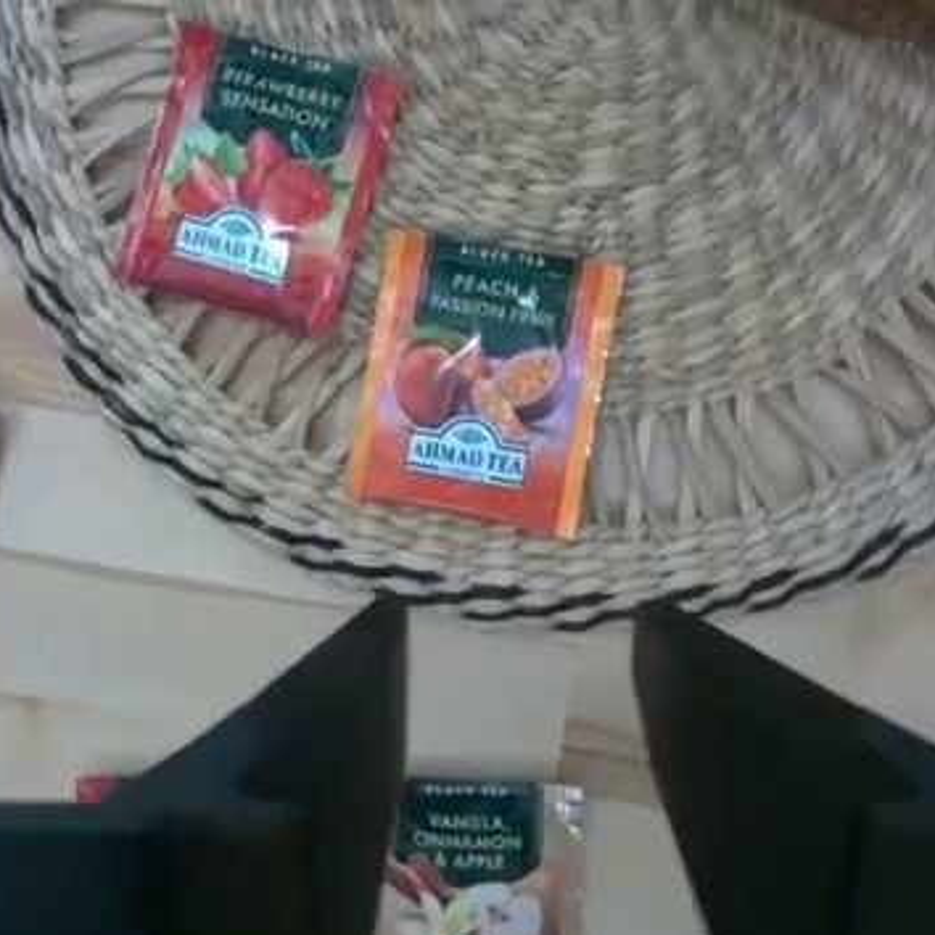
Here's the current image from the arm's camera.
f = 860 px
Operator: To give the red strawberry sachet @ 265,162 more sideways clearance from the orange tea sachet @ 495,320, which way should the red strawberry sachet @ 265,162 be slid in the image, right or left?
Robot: Left
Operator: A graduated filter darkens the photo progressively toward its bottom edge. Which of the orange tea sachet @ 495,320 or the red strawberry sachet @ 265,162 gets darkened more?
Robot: The orange tea sachet
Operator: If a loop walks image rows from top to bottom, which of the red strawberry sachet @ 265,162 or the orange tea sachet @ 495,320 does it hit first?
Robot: The red strawberry sachet
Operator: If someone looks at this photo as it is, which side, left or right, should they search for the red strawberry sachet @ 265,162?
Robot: Left
